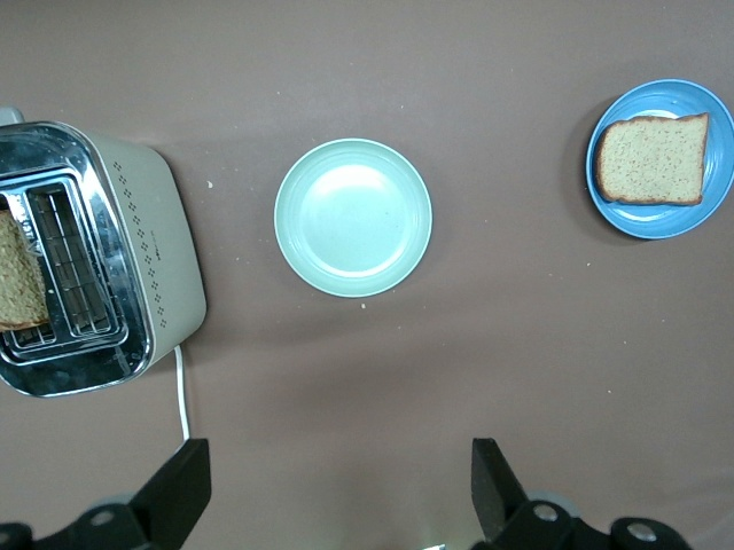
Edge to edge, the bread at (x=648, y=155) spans 13.6 cm.
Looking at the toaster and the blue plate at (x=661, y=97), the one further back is the blue plate.
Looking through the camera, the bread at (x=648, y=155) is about 56.4 cm away.
